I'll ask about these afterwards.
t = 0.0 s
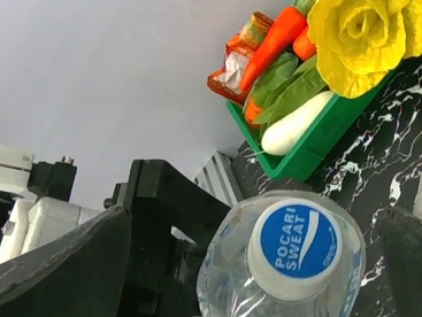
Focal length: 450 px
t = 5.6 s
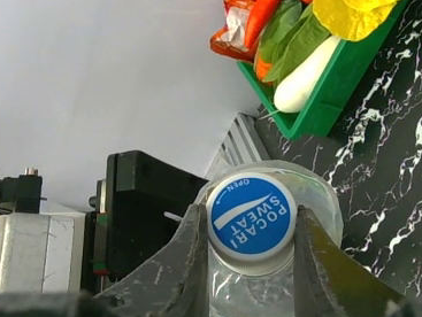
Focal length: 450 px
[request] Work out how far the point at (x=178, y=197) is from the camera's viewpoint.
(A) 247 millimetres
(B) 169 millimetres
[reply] A
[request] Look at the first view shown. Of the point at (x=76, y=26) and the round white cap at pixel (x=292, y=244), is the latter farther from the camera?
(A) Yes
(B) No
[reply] B
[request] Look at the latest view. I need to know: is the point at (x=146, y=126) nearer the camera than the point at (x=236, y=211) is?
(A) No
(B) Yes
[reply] A
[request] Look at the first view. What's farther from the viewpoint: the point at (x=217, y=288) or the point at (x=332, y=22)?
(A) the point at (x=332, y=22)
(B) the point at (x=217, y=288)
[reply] A
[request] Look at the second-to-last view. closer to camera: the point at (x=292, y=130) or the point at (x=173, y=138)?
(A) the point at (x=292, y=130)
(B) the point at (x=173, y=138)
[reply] A
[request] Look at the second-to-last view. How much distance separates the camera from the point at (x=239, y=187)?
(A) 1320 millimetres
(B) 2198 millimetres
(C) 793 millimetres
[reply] C
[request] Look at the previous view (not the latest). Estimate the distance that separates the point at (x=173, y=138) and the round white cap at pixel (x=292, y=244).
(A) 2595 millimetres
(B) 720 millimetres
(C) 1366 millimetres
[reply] B
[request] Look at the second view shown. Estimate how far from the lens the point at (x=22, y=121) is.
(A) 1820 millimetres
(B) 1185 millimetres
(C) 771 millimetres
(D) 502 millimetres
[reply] C
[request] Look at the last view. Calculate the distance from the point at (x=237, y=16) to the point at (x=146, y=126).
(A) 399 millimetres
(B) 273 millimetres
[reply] B
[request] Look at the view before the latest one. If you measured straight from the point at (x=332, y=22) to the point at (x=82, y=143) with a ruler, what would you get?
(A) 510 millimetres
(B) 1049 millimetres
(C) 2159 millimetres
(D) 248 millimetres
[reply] A
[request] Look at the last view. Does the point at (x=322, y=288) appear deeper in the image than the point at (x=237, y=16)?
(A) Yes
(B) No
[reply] B
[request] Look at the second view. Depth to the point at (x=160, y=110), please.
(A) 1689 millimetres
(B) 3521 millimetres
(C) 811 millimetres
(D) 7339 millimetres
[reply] C
